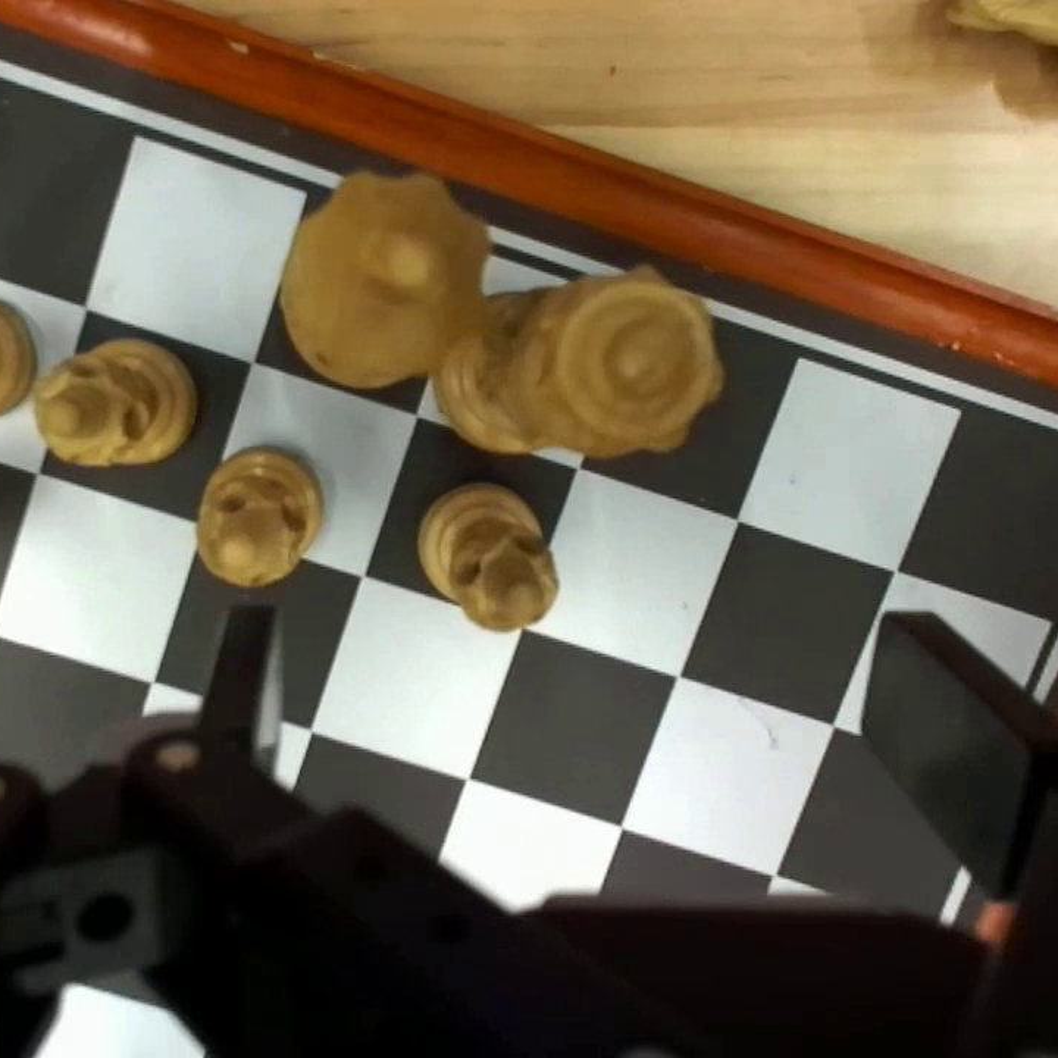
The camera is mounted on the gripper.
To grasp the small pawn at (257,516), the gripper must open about 2.5 centimetres.
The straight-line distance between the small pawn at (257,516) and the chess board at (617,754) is 10.9 centimetres.
